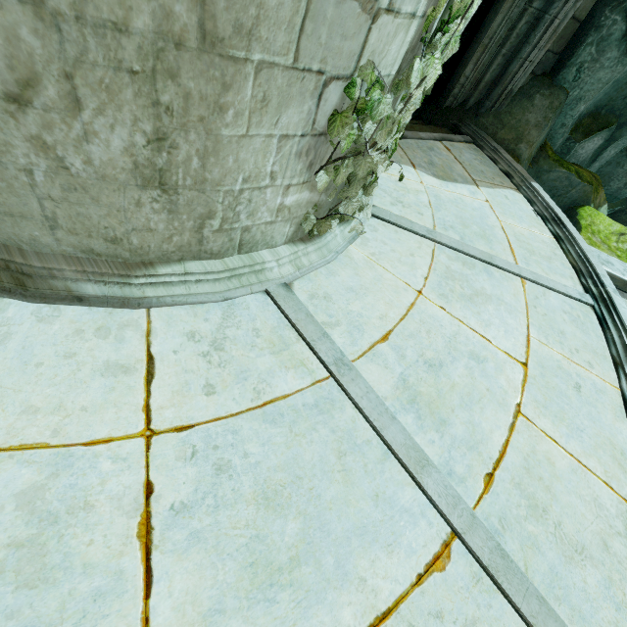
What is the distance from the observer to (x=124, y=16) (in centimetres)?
134

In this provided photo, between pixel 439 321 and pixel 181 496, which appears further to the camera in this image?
pixel 439 321

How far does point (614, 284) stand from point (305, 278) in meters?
5.80

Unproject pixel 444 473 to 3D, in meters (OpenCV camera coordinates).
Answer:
(1.04, 1.27, 2.49)

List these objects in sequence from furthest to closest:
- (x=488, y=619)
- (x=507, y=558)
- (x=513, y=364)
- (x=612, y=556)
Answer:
1. (x=513, y=364)
2. (x=612, y=556)
3. (x=507, y=558)
4. (x=488, y=619)

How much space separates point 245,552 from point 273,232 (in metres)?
2.36

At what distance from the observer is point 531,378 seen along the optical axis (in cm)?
343

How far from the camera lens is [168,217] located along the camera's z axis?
7.30 feet

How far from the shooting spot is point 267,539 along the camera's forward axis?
74.5 inches

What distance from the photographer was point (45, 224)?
2.09 m

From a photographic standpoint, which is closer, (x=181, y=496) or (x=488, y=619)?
(x=181, y=496)

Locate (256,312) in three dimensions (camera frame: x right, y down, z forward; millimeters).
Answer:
(-510, -13, 2789)

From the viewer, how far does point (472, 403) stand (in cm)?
298

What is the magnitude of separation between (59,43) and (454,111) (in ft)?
28.4

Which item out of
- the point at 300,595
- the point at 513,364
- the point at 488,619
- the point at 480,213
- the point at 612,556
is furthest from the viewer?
the point at 480,213

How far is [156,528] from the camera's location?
1.76 m

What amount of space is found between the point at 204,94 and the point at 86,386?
1910 millimetres

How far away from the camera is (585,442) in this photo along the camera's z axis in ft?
10.3

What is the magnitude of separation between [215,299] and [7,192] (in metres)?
1.41

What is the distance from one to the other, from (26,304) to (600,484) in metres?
5.02

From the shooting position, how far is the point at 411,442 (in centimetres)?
251

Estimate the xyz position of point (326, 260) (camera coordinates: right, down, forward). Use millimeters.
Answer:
(144, -580, 3408)

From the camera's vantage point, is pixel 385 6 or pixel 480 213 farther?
pixel 480 213
